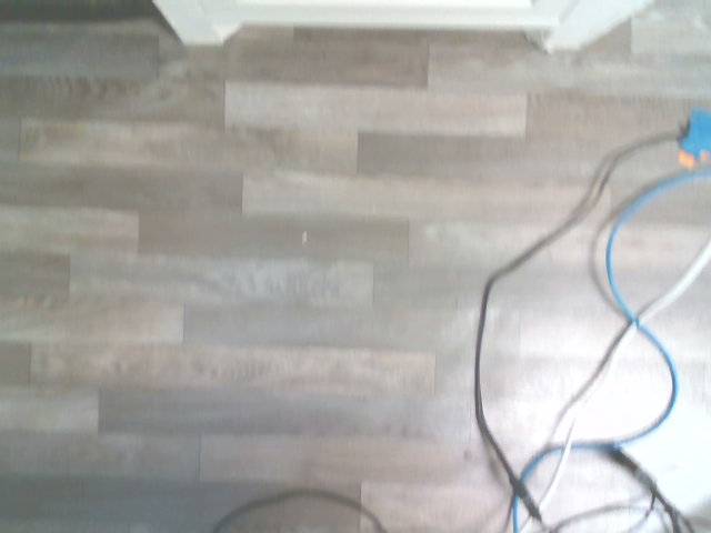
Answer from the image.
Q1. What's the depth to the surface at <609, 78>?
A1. Along the camera's viewing axis, the surface at <609, 78> is 99.9 cm out.

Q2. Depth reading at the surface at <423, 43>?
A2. The distance between the lens and the surface at <423, 43> is 99.5 cm.

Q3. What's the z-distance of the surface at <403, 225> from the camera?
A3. The surface at <403, 225> has a depth from the camera of 99.9 cm.

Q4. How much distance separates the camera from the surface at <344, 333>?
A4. By my estimate, the surface at <344, 333> is 100.1 cm from the camera.

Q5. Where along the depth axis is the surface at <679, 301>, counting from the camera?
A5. Seen from the camera, the surface at <679, 301> lies at a depth of 100.5 cm.

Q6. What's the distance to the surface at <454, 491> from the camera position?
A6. By my estimate, the surface at <454, 491> is 100.5 cm from the camera.

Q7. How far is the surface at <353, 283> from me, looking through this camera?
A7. The image puts the surface at <353, 283> at a depth of 100.0 cm.

